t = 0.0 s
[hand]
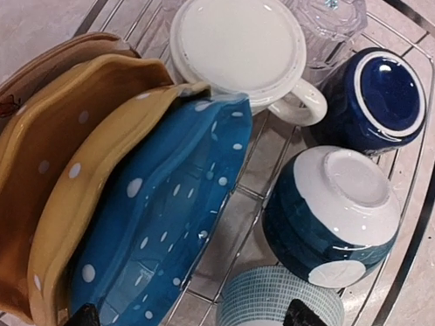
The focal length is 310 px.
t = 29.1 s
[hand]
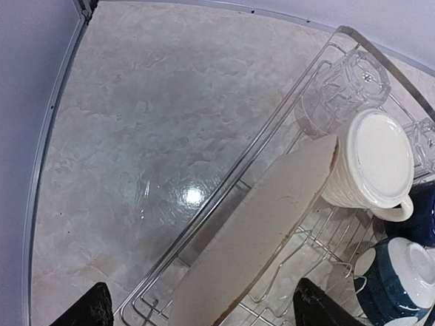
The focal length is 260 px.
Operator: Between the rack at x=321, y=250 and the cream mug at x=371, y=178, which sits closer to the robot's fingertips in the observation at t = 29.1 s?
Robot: The cream mug
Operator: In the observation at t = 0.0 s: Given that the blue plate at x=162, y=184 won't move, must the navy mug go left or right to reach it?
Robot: Left
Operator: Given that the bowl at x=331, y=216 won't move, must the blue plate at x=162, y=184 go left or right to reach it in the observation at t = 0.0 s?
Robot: Right
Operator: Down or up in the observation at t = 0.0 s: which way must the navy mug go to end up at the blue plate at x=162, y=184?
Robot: Down
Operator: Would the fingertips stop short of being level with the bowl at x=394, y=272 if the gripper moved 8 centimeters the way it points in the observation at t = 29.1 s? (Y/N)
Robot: N
